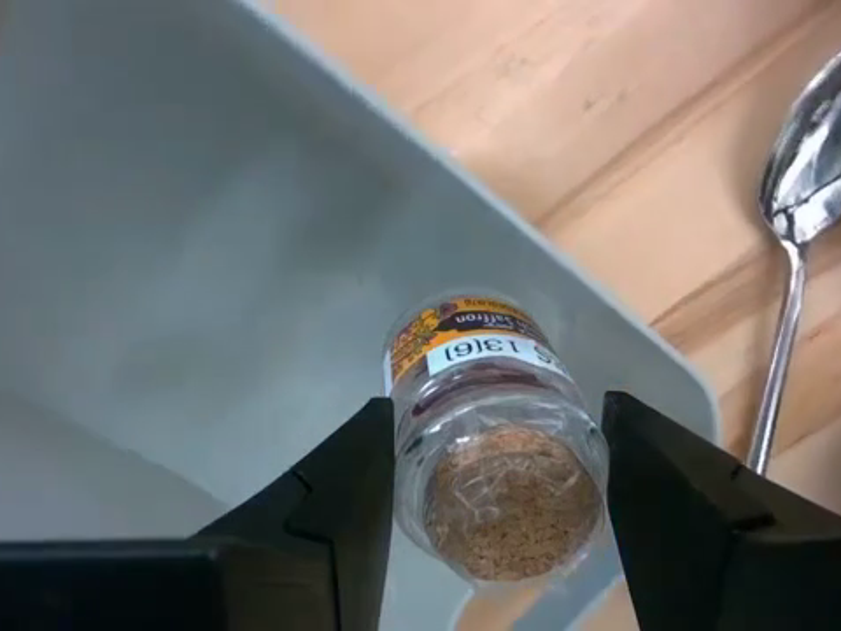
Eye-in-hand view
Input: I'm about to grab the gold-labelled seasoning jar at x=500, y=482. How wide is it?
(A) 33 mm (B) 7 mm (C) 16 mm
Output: A
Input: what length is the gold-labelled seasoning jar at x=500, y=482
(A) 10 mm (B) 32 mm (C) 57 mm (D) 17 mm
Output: C
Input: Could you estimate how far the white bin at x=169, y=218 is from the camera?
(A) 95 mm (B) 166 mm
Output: B
